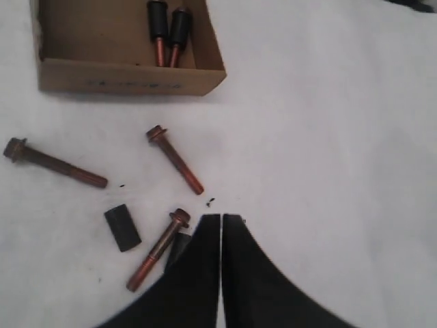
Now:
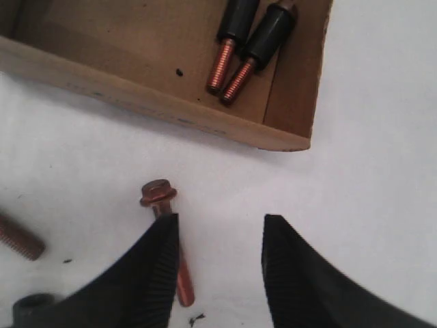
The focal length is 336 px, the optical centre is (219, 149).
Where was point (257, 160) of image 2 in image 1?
[203, 103]
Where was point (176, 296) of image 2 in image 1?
[190, 190]
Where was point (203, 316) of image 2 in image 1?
[213, 198]
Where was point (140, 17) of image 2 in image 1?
[103, 43]
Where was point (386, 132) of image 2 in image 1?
[273, 65]
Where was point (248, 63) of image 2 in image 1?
[175, 47]
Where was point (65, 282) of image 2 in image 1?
[125, 197]
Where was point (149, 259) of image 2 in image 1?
on the gripper
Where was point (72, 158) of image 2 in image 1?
[100, 129]
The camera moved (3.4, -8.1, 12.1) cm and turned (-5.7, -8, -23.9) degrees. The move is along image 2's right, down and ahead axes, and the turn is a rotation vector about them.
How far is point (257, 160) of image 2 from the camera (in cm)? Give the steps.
Match in image 1: (203, 103)
Lens distortion: small
Corrected for the turn = (203, 103) rotated by (5.7, 8, 23.9) degrees = (276, 76)
Parallax in y = 76 - 160 = -84 px
Pixels from centre = 76 - 149 = -73 px
Depth = (focal length * move down - pixels from centre * move ahead) / parallax = (336 * (-8.1) - (-73) * 12.1) / (-84) = (-2721.6 - (-883.3)) / (-84) = -1838.3 / (-84) = 21.9 cm
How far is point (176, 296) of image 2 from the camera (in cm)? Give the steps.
Match in image 1: (190, 190)
Lens distortion: small
Corrected for the turn = (190, 190) rotated by (5.7, 8, 23.9) degrees = (229, 152)
Parallax in y = 152 - 296 = -144 px
Pixels from centre = 152 - 149 = 3 px
Depth = (focal length * move down - pixels from centre * move ahead) / parallax = (336 * (-8.1) - 3 * 12.1) / (-144) = (-2721.6 - 36.3) / (-144) = -2757.9 / (-144) = 19.2 cm
